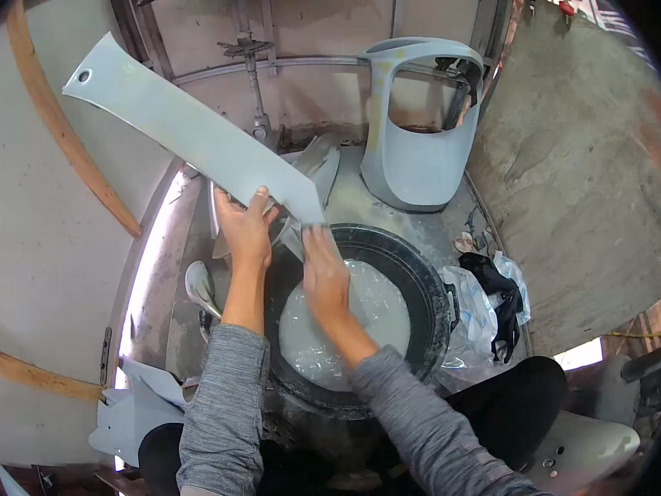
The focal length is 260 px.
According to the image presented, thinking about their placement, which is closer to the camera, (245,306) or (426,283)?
(245,306)

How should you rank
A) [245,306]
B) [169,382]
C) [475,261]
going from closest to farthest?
[245,306], [169,382], [475,261]

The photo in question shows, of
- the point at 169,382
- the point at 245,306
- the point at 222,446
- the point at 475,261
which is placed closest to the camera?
the point at 222,446

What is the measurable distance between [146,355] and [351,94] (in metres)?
1.312

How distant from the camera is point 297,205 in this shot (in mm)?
391

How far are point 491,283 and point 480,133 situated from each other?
2.216ft

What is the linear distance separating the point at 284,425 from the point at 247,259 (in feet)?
1.662

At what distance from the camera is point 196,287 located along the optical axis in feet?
2.278

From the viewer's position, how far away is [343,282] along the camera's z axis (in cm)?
36.9

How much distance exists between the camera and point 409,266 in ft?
2.129

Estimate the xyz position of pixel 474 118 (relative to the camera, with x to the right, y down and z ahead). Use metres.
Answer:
(0.499, -0.441, 0.687)

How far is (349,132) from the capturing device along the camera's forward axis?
1.136 meters

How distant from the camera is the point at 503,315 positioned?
64.9 centimetres

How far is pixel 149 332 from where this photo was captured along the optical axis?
0.677m

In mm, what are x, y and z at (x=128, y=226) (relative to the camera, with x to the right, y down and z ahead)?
(-718, -84, 699)

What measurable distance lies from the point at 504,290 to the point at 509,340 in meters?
0.164

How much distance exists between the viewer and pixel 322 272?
1.191 feet

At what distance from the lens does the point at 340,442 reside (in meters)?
0.554

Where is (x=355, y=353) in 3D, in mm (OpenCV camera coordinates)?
(37, 149, 341)

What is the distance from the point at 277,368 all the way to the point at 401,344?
1.067 feet

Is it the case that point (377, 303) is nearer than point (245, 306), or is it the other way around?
point (245, 306)

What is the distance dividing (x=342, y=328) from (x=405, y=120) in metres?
1.190

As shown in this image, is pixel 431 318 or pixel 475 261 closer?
pixel 431 318
